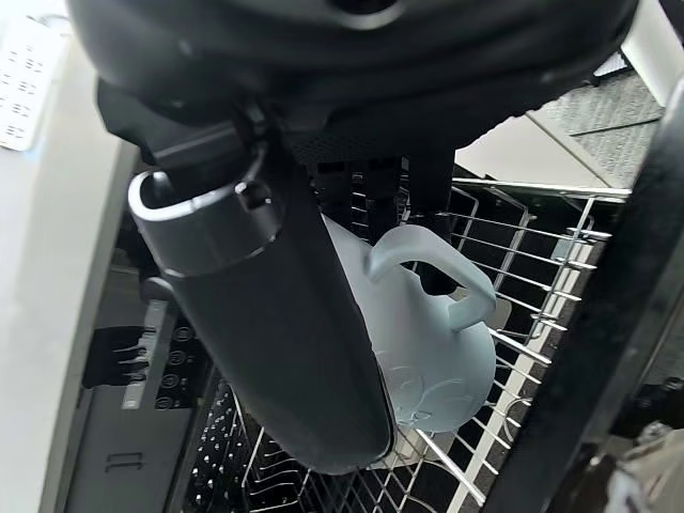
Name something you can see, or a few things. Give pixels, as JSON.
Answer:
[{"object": "mug", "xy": [432, 347]}, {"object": "rack wires", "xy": [533, 289]}]

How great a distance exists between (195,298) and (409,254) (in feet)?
0.225

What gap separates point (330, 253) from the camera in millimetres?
67

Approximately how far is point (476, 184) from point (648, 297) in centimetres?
28.8

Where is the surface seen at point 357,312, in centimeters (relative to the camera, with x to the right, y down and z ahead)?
(0.4, 1.1, 7.5)

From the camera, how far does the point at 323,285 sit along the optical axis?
6.5 centimetres

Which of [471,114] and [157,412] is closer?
[471,114]

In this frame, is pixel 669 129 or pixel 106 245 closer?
pixel 669 129

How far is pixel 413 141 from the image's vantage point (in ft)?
0.245

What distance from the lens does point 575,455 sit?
0.301 ft

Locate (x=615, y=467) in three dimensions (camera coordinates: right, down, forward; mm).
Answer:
(80, 59, 91)

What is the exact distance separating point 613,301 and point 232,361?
0.326 ft

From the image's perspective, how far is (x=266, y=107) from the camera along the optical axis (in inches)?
2.06

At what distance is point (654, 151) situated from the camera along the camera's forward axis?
8.2cm

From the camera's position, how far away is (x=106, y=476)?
25.5cm

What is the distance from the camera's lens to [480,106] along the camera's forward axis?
0.060 meters

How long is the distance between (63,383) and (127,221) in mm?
122

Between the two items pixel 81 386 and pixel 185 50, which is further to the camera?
pixel 81 386
